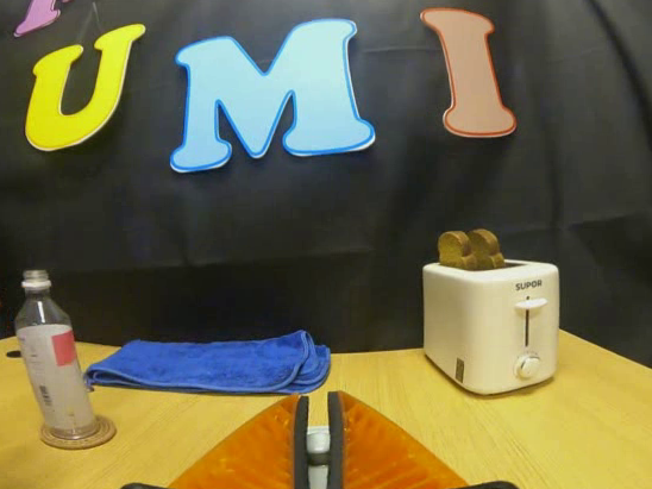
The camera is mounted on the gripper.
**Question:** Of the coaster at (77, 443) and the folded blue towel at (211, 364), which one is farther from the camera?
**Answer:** the folded blue towel

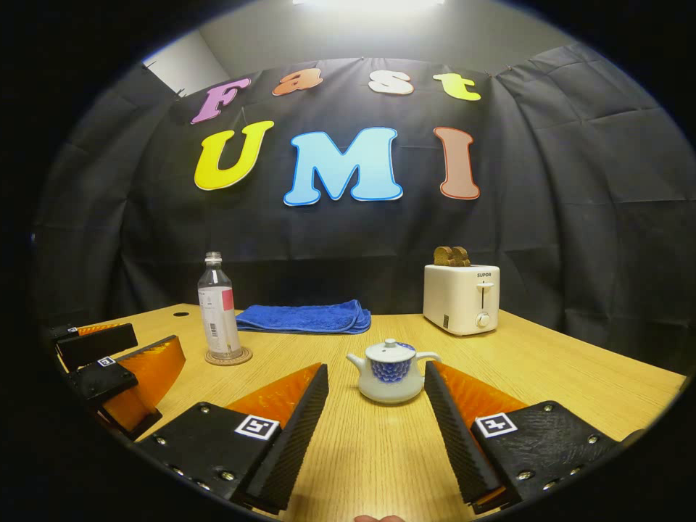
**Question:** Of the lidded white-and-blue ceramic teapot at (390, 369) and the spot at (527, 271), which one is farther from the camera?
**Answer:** the spot at (527, 271)

